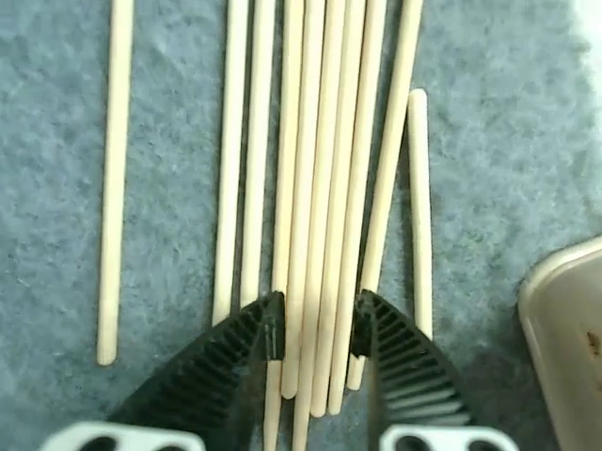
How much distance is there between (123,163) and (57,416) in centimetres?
9.3

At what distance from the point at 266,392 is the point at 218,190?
7.2cm

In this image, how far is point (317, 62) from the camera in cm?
12.8

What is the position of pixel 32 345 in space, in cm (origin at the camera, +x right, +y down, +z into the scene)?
(-9.3, 4.0, 14.2)

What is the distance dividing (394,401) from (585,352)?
72 mm

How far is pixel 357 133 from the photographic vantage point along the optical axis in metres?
0.133

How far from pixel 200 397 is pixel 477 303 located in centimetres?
10.2

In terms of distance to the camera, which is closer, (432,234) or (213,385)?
(213,385)

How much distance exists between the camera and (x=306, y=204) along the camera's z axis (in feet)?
0.446

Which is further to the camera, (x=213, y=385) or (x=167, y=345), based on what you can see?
(x=167, y=345)

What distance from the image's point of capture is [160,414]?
0.263ft

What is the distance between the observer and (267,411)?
5.88 inches

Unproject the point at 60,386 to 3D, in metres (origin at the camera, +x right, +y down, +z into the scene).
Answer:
(-0.086, 0.055, 0.145)

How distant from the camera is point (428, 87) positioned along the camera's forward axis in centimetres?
13.4

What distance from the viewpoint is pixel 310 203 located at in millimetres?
137

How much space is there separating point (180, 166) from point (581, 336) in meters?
0.130

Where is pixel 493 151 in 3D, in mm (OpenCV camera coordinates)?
(59, -24, 139)

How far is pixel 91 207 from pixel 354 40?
0.096 m

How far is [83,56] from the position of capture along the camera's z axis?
126 millimetres

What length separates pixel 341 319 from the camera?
5.68 inches

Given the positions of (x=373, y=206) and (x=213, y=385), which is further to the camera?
(x=373, y=206)
